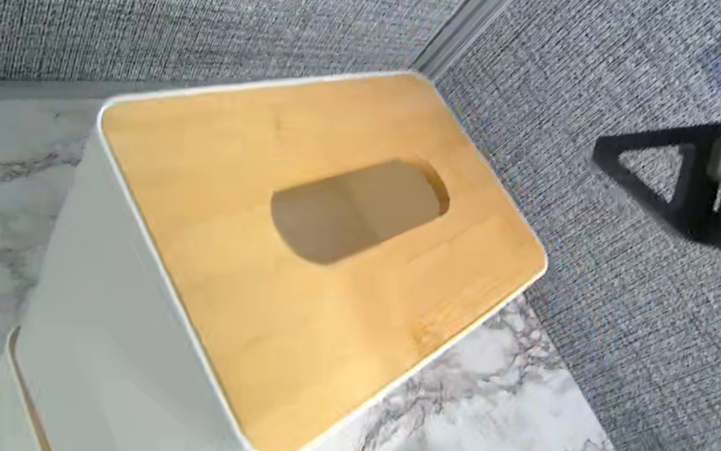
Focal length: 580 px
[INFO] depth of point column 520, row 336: 76.0 cm
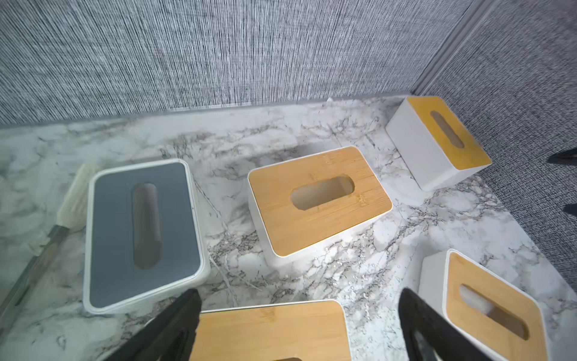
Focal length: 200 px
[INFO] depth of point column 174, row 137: 40.4 cm
